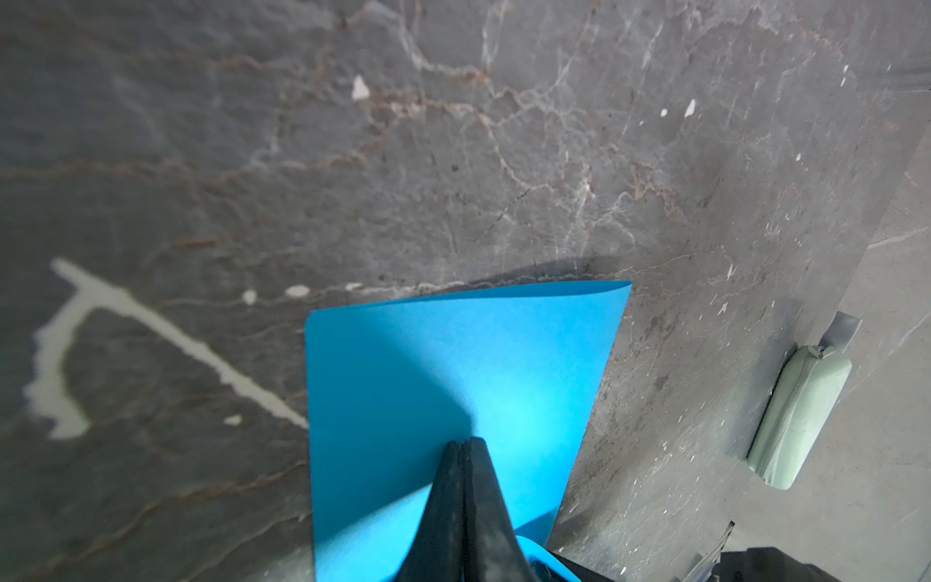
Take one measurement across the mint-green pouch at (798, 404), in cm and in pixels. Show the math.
Real size: about 20.9 cm
Edges: (762, 479), (844, 314)
Size in pixels = sqrt((844 - 762)^2 + (479 - 314)^2) = 184 px
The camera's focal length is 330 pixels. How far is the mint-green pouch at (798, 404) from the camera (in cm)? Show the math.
Depth = focal length * real size / size in pixels = 330 * 20.9 / 184 = 37.5 cm
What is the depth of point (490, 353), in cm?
8.7
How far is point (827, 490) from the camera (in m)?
0.508
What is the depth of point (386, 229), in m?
0.064
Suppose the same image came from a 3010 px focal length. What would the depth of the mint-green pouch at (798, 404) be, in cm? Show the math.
Depth = focal length * real size / size in pixels = 3010 * 20.9 / 184 = 341.9 cm
